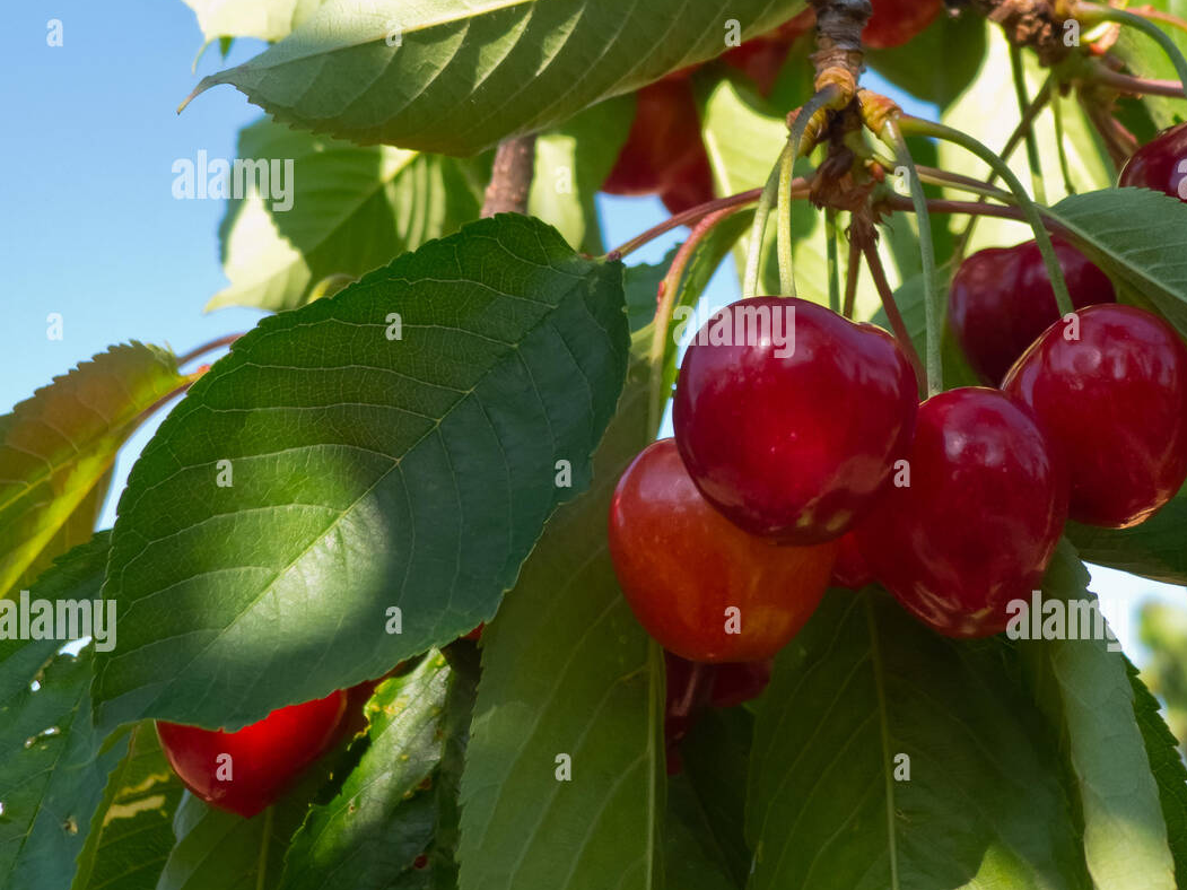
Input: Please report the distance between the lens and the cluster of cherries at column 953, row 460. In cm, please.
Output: Estimated at 20 cm.
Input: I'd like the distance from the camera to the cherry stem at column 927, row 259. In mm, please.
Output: The camera is 221 mm from the cherry stem at column 927, row 259.
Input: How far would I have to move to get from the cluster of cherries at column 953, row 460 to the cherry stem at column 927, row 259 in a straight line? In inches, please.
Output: Approximately 1 in.
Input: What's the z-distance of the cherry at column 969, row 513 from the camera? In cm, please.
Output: The depth is 20 cm.
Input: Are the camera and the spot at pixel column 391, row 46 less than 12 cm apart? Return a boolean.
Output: False
